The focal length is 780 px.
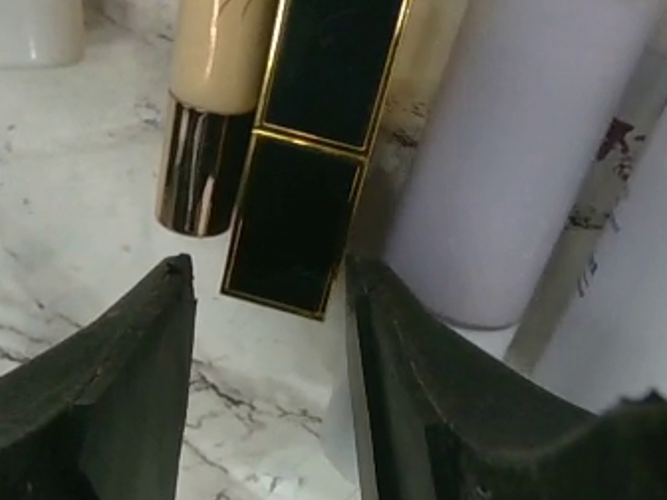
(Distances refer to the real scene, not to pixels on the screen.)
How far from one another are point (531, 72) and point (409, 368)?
61 mm

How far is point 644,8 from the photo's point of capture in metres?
0.124

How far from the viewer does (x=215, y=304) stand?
0.190 m

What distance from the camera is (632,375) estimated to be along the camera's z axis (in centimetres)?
14.1

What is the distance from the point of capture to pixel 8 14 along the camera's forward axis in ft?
0.470

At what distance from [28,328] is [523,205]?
0.131 m

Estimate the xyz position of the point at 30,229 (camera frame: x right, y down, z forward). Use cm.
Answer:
(-7.4, -0.5, 18.7)

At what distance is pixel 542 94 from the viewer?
0.427 feet

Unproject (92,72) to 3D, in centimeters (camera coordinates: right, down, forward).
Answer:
(-5.3, -3.9, 16.7)

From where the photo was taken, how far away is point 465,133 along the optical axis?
0.447ft

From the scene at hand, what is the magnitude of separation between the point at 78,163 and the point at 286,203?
5.8 cm

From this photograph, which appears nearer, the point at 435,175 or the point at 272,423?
the point at 435,175

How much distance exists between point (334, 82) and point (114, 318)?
0.057m

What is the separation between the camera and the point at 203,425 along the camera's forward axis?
0.207 m

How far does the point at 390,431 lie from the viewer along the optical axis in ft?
0.309

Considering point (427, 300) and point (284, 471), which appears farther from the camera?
point (284, 471)

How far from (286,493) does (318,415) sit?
0.028 m

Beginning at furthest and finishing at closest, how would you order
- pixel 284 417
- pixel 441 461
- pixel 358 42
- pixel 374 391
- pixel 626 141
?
pixel 284 417 > pixel 626 141 > pixel 358 42 > pixel 374 391 > pixel 441 461

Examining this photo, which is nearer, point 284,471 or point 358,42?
point 358,42

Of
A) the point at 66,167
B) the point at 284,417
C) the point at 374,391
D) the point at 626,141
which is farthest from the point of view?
the point at 284,417

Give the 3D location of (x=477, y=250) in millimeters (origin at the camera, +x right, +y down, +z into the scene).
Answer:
(26, 0, 143)

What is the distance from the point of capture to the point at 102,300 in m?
0.194

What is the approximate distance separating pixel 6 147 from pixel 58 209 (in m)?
0.019
